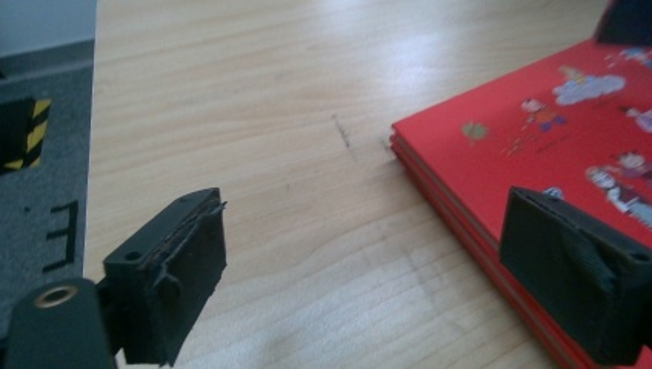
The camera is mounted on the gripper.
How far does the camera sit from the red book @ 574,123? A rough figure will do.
about 160 millimetres
